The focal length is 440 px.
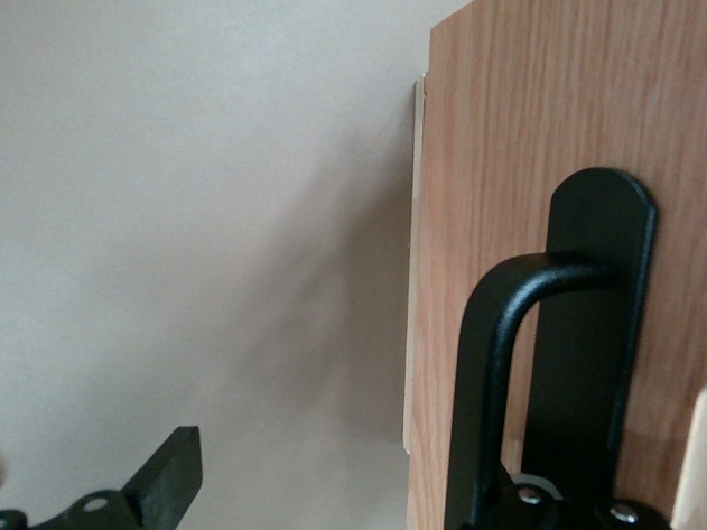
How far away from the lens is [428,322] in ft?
0.64

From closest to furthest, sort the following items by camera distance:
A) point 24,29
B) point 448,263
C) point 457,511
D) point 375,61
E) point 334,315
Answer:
point 457,511 < point 448,263 < point 24,29 < point 375,61 < point 334,315

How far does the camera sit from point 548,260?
0.338 feet

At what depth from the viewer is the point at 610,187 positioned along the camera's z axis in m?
0.10

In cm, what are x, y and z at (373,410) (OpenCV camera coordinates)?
(1.9, 13.6, 40.2)

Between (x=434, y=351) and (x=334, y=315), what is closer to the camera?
(x=434, y=351)

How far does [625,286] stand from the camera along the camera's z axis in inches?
3.98

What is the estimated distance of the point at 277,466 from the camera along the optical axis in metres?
0.39

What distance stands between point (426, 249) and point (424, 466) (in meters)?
0.10

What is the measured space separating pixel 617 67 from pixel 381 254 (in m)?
0.27

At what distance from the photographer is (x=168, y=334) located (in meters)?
0.33

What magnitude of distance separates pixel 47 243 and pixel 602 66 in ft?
1.07

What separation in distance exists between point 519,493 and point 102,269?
11.93 inches

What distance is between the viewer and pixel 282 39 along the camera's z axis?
1.014ft

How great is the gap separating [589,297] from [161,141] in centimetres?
28.6

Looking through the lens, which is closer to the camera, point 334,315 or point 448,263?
point 448,263

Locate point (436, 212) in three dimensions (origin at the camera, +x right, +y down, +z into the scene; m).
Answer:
(0.037, -0.023, 0.192)

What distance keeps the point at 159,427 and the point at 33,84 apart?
256 millimetres

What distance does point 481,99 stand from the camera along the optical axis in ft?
0.53

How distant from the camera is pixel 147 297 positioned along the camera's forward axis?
12.60 inches

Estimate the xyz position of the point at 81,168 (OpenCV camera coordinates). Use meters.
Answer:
(-0.181, -0.064, 0.289)

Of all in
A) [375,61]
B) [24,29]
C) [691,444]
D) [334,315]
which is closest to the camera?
[691,444]
